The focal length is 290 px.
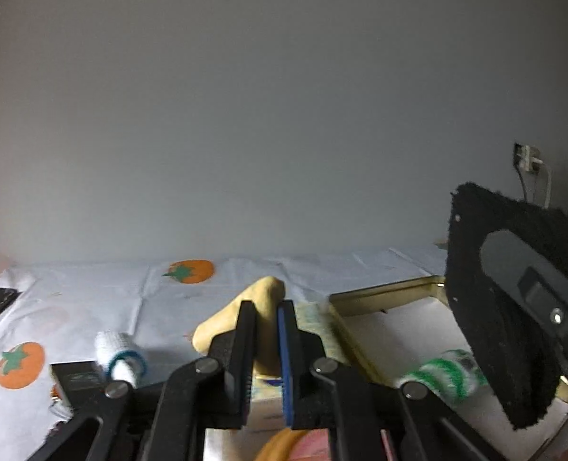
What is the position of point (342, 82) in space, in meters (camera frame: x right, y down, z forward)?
(0.116, -0.285, 0.501)

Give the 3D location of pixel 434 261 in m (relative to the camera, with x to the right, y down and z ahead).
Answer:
(0.326, 0.066, 0.565)

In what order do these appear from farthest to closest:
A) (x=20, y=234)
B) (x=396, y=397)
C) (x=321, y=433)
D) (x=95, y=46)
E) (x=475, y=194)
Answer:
(x=20, y=234), (x=95, y=46), (x=321, y=433), (x=475, y=194), (x=396, y=397)

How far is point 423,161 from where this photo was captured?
595mm

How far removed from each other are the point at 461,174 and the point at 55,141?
92.0 centimetres

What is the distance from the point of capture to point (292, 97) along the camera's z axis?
1.614ft

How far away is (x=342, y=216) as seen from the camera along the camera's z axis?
590 mm

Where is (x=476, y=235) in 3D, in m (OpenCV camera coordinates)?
(0.082, 0.002, 0.104)

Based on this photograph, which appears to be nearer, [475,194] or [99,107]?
[475,194]

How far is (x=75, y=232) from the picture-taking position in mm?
470

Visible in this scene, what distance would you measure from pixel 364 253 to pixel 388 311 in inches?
9.64

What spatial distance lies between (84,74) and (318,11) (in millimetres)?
460

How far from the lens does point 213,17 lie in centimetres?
41.0

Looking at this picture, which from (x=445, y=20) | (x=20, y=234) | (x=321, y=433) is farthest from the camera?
(x=445, y=20)

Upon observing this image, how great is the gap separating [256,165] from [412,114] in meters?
0.359

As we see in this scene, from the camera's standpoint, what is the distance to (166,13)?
387 mm

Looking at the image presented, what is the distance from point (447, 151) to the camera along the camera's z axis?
23.79 inches

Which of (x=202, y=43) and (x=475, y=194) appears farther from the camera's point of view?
(x=202, y=43)

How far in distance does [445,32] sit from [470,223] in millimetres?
705

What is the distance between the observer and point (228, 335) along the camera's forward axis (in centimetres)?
9.8

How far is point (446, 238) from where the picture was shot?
680mm

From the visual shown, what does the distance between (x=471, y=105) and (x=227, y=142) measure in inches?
24.38

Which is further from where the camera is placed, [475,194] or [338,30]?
[338,30]
